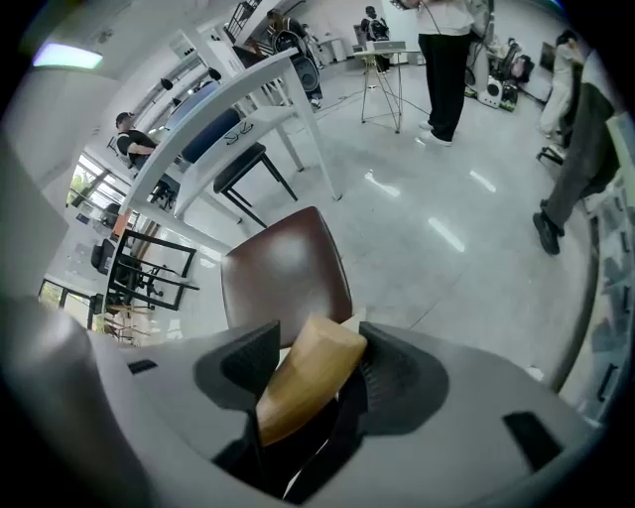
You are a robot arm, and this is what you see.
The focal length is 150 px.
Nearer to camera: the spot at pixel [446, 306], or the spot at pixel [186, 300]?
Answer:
the spot at pixel [446, 306]
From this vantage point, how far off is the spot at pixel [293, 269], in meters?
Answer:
about 0.368 m
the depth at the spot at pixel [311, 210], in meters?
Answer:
about 0.415 m
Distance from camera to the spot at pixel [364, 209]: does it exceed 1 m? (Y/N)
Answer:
N
